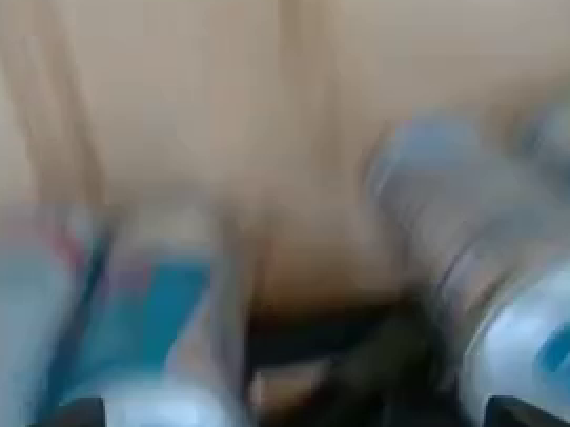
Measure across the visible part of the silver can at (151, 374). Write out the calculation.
Real span ≈ 4.7 cm
Endpoints: (62, 381), (243, 367)
Span in pixels = √((243 − 62)² + (381 − 367)²) = 182 px
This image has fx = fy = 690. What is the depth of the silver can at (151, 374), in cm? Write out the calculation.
Depth = focal length × real span ÷ span in pixels = 690 × 4.7 ÷ 182 = 17.8 cm
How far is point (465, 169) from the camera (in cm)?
20.7
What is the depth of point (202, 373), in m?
0.171
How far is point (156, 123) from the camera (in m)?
0.262
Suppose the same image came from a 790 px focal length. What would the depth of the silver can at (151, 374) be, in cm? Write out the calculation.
Depth = focal length × real span ÷ span in pixels = 790 × 4.7 ÷ 182 = 20.4 cm
